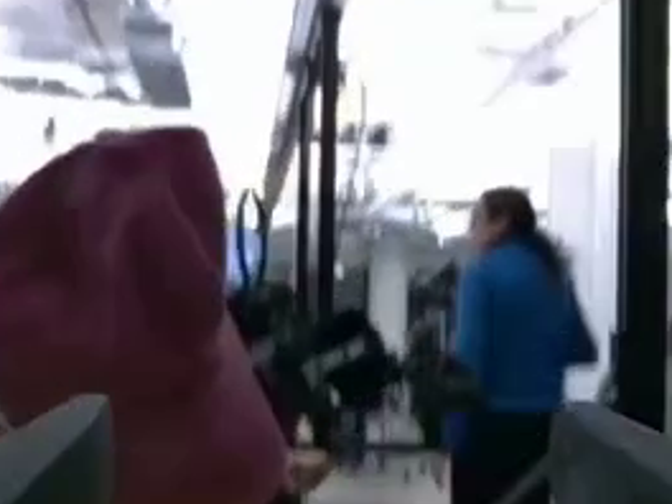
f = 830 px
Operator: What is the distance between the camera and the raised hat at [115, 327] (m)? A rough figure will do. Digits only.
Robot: 0.40
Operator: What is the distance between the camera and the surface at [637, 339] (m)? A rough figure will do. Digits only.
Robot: 0.78
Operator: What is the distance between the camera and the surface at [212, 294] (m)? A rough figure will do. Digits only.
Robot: 0.42
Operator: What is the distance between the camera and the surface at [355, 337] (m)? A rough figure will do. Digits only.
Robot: 0.60
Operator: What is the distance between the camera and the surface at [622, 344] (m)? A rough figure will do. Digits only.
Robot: 0.78
